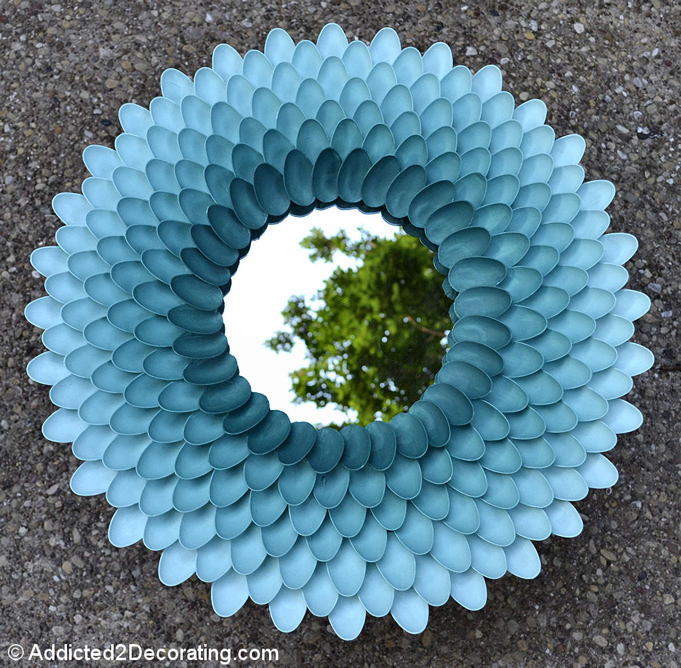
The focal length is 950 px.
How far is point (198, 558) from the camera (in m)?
0.88
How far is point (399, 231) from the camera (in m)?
0.97
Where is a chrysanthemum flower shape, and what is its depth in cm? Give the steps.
Pixel: (374, 472)
Opposite edges: (59, 234), (631, 429)
Size in pixels = sqrt((631 - 59)**2 + (429 - 234)**2) = 604 px
Actual size ~ 57.0 cm
Distance from the camera = focal length * actual size / size in pixels = 950 * 57.0 / 604 = 89.7 cm
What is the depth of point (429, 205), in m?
0.93
